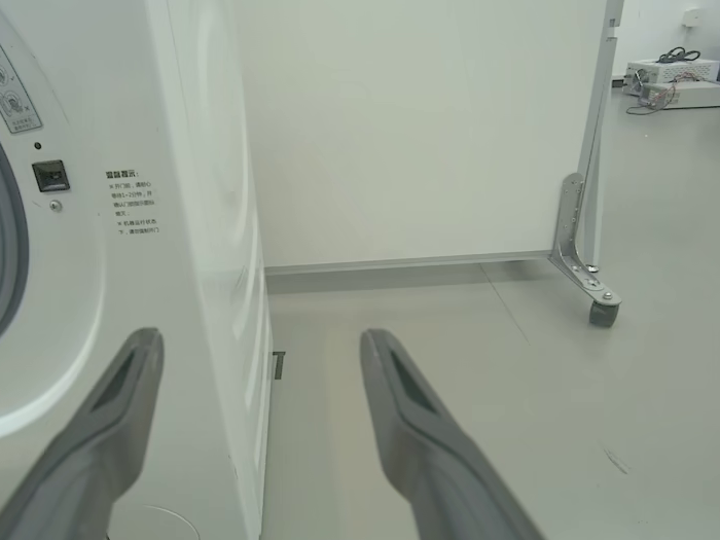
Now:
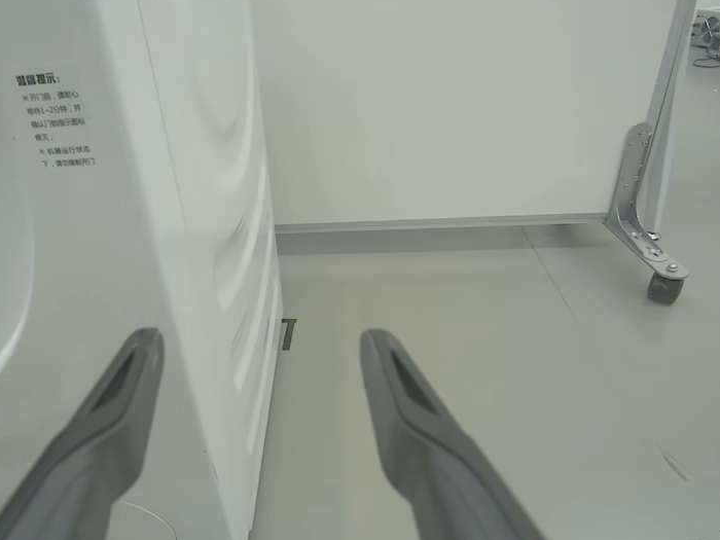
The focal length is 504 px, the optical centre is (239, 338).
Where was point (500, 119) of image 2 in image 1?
[454, 174]
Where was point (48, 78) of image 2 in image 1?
[130, 173]
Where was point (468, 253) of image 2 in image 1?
[433, 289]
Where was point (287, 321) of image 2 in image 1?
[277, 353]
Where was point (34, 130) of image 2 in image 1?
[115, 208]
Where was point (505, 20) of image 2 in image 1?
[453, 92]
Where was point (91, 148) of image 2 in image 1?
[156, 221]
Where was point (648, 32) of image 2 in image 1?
[573, 100]
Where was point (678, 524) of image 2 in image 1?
[622, 510]
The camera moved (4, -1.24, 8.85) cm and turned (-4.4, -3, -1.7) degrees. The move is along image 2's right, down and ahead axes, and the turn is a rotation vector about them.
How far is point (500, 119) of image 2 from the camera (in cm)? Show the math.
In image 1: (454, 174)
Lens distortion: small
Corrected for the turn = (454, 174) rotated by (4.4, 3, 1.7) degrees = (498, 133)
Parallax in y = 133 - 119 = 14 px
Pixels from centre = 133 - 338 = -205 px
Depth = (focal length * move down - pixels from centre * move ahead) / parallax = (504 * (-1.24) - (-205) * 8.85) / 14 = (-624.96 - (-1814.25)) / 14 = 1189.29 / 14 = 84.9 cm
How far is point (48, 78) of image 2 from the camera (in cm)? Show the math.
In image 1: (130, 173)
Lens distortion: small
Corrected for the turn = (130, 173) rotated by (4.4, 3, 1.7) degrees = (160, 128)
Parallax in x = 160 - 48 = 112 px
Pixels from centre = 160 - 239 = -79 px
Depth = (focal length * move right - pixels from centre * move ahead) / parallax = (504 * 4 - (-79) * 8.85) / 112 = (2016 - (-699.15)) / 112 = 2715.15 / 112 = 24.2 cm
